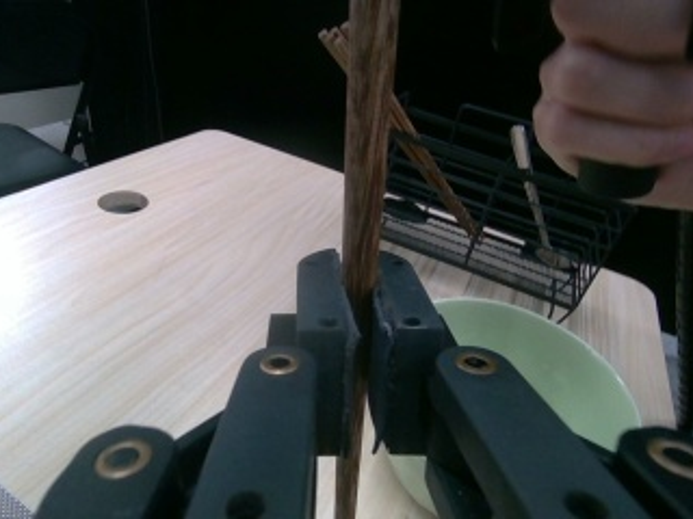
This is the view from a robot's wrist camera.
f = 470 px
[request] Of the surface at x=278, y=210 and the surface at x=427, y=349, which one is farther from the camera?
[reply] The surface at x=278, y=210
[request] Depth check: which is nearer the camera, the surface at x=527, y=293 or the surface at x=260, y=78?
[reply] The surface at x=527, y=293
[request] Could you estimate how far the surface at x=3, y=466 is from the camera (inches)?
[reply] About 9.0 in
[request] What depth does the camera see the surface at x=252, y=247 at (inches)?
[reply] About 17.6 in
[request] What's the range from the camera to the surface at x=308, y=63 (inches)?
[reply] About 45.3 in
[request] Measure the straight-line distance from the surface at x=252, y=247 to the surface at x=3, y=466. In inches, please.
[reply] About 10.4 in
